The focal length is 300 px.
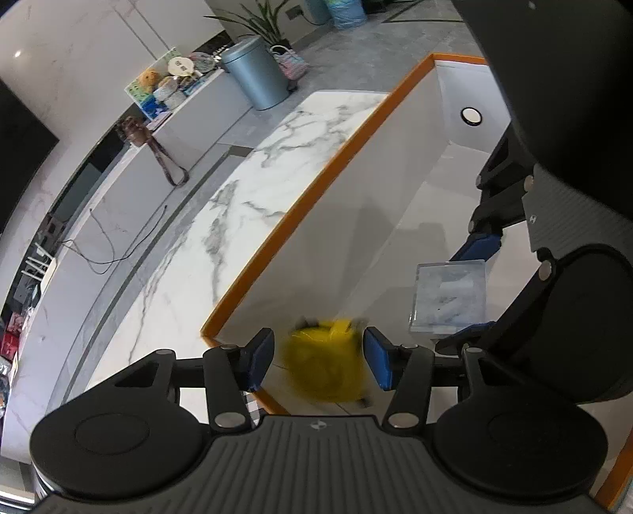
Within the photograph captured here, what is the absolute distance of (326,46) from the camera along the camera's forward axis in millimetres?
1705

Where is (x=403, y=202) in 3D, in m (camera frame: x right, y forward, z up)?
(0.075, 0.254, 0.056)

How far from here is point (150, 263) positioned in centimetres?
119.1

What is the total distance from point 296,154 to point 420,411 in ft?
1.228

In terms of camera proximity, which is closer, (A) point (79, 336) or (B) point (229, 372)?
(B) point (229, 372)

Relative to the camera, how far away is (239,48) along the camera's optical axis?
1.153 m

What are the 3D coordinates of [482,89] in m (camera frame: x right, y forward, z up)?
(0.149, 0.205, 0.160)

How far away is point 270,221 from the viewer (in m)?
0.336

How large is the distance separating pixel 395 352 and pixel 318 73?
177.4 cm

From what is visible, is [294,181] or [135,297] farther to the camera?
[135,297]

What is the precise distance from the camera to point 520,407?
5.5 centimetres

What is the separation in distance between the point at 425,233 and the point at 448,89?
0.483 ft

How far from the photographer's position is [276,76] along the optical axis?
1342 millimetres

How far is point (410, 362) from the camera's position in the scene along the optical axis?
0.091 metres

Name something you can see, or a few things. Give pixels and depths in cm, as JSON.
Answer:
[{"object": "woven basket", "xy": [291, 63], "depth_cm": 144.5}, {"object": "grey bin", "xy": [255, 73], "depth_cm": 127.0}, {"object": "marble counter", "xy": [237, 205], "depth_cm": 38.1}, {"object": "round button", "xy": [472, 115], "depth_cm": 23.8}, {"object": "yellow tape measure", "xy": [323, 362], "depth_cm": 14.5}]

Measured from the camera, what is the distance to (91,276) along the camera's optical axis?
4.022 feet

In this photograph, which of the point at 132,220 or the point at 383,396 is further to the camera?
the point at 132,220

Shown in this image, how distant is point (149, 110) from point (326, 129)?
151.5 centimetres
